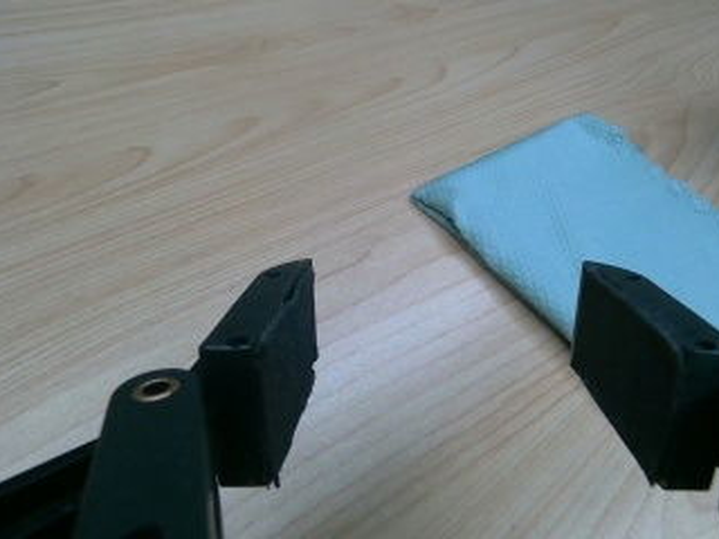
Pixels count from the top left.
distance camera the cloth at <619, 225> 20.8 cm
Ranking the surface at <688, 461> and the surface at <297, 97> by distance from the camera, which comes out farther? the surface at <297, 97>
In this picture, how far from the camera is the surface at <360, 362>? 15.8 cm
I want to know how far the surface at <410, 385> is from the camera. 15.4 cm
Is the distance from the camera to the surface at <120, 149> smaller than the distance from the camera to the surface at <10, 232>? no
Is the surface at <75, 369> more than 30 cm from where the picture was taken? no
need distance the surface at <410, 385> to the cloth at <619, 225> 12.6 cm
